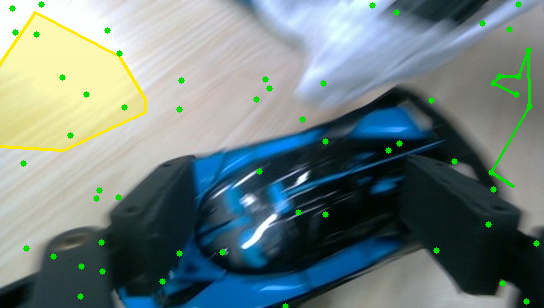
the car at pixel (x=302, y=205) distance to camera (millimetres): 96
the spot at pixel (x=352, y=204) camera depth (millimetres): 98
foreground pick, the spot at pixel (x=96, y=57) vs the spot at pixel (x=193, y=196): spot at pixel (x=193, y=196)
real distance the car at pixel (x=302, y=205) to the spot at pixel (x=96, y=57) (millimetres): 161
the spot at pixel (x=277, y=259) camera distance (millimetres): 92
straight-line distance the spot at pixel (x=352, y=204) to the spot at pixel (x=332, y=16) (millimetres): 67
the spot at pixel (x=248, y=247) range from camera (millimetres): 94
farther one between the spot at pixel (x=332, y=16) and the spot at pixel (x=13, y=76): spot at pixel (x=13, y=76)
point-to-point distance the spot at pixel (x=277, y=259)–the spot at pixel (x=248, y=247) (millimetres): 11
